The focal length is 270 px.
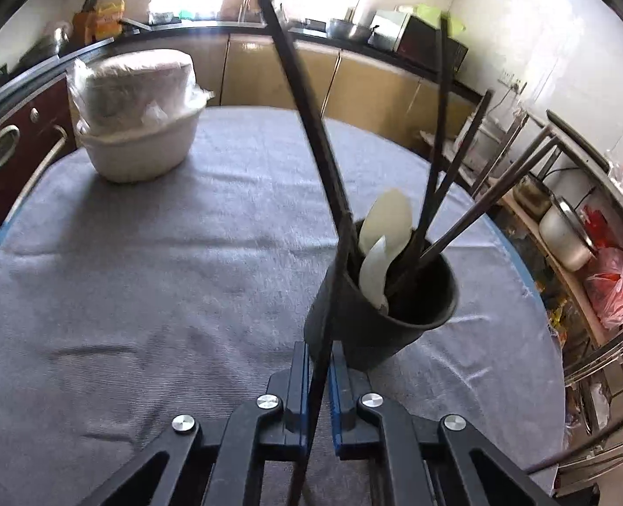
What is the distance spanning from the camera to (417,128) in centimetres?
120.7

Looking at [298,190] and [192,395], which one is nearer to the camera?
[192,395]

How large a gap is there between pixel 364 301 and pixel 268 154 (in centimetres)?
32.6

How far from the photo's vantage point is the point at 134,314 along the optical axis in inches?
7.35

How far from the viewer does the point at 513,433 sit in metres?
0.184

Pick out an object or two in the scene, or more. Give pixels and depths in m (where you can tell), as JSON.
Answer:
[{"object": "wrapped white pot", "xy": [134, 120], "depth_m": 0.216}, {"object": "black utensil cup", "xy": [384, 313]}, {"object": "round table", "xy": [147, 260], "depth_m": 0.223}, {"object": "black chopstick", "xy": [314, 418]}]

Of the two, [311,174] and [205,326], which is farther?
[311,174]

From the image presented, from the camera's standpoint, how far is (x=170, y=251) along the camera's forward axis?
23.7cm

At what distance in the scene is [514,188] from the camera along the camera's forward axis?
71.2 centimetres

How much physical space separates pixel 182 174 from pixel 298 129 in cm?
25.5

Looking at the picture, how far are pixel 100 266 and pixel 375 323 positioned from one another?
9.82 inches

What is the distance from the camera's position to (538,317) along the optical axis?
309 millimetres

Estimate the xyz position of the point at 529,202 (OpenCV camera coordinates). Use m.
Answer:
(0.697, -0.187, 0.650)

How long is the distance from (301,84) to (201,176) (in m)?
0.282

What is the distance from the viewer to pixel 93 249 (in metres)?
0.212

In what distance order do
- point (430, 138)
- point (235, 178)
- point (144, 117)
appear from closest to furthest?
point (144, 117), point (235, 178), point (430, 138)

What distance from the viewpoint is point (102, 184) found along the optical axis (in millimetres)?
272

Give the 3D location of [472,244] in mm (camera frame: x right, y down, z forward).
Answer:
(258, -20, 380)
